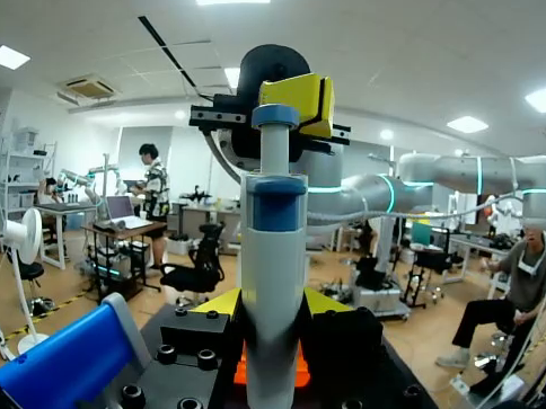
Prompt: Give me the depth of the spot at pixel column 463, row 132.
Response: 3.56 m.

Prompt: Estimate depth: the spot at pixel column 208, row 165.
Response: 5.17 m.

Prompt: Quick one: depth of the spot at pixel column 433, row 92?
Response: 2.39 m.

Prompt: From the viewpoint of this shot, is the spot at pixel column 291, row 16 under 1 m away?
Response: No.

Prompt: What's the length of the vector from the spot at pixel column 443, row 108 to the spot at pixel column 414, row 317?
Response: 2.96 m.

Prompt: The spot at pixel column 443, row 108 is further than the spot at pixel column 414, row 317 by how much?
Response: 0.75 m.

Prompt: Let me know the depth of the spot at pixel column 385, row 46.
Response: 1.76 m.

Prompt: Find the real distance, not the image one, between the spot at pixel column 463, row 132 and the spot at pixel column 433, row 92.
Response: 2.09 m.

